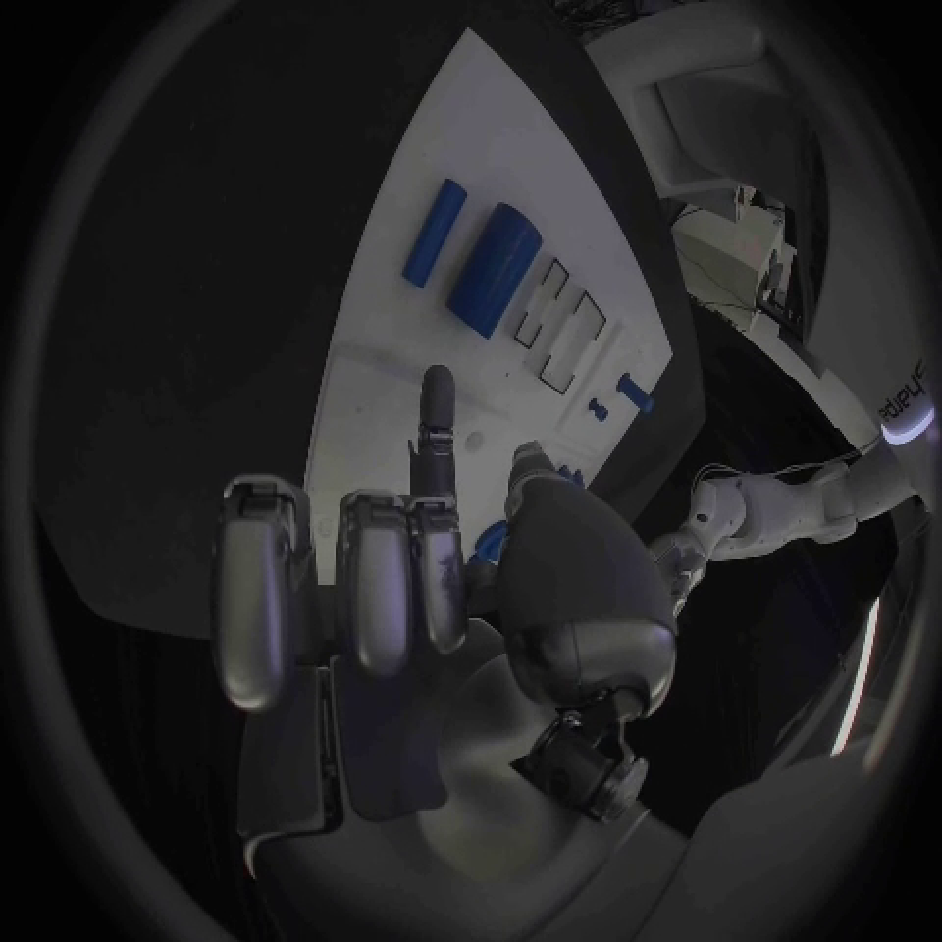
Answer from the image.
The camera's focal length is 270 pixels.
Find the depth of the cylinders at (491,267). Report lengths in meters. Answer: Depth: 0.133 meters.
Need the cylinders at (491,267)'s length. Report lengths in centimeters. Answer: It measures roughly 6.1 centimeters.
